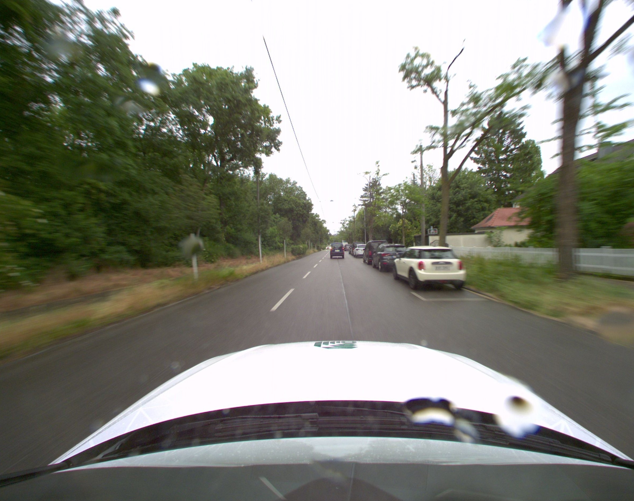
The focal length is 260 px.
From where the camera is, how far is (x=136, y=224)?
15.9 m

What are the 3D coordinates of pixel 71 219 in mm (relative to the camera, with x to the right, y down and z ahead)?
(-10829, -1399, 12147)

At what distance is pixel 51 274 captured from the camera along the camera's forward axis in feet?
37.7

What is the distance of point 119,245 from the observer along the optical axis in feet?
56.7

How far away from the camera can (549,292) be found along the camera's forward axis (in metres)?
5.60

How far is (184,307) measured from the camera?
7.33m

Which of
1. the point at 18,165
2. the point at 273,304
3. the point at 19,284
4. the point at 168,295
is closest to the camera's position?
the point at 273,304

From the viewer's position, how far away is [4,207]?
8.58 meters

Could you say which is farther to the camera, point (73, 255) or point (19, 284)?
point (73, 255)

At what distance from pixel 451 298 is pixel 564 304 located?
234cm

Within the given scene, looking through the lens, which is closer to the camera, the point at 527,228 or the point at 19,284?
the point at 19,284

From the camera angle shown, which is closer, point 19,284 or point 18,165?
point 19,284

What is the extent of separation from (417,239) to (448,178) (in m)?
14.8

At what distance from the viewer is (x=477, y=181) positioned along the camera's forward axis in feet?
107

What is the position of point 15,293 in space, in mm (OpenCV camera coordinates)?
(-10049, 1408, 9371)

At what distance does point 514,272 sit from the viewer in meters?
7.18

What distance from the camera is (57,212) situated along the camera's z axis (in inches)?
467

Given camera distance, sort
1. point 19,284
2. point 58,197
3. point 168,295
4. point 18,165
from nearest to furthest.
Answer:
point 168,295, point 19,284, point 18,165, point 58,197

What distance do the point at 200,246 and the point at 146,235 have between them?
7.71m

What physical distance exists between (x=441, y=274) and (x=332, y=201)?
27.1 m

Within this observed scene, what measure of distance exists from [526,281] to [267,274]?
38.9ft

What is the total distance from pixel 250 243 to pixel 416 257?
98.4ft

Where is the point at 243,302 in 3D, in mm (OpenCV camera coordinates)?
(-2026, 1408, 7405)
